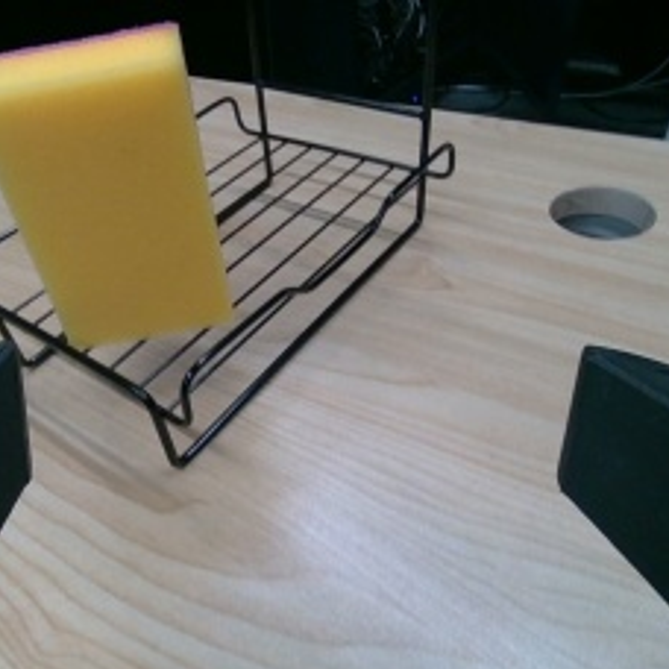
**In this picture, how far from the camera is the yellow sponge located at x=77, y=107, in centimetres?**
19.8 centimetres.

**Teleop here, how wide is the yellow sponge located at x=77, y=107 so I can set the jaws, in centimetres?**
6.7 centimetres.

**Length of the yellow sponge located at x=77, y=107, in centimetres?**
10.9 centimetres.

